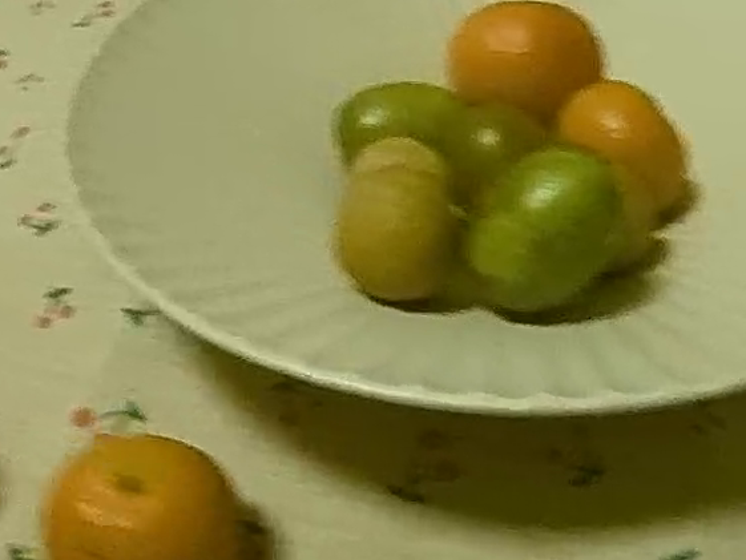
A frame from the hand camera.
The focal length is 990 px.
(1) If the orange fruit located at (x=141, y=522) were pushed sideways until it fit snugly against the green fruit located at (x=548, y=228), which way would it travel in the photo, right or left?
Solution: Right
(2) Which vertical edge of the frame is not the closest one to the white ridged plate located at (x=208, y=180), left or right?
Solution: Right
(3) From the viewpoint of someone facing the lens, which side is the orange fruit located at (x=141, y=522) on when compared to the green fruit located at (x=548, y=228), left or right?
Solution: Right
(4) A curtain is raised over the photo from its bottom edge. Which of the green fruit located at (x=548, y=228) or the orange fruit located at (x=141, y=522) gets covered first?
Solution: The orange fruit
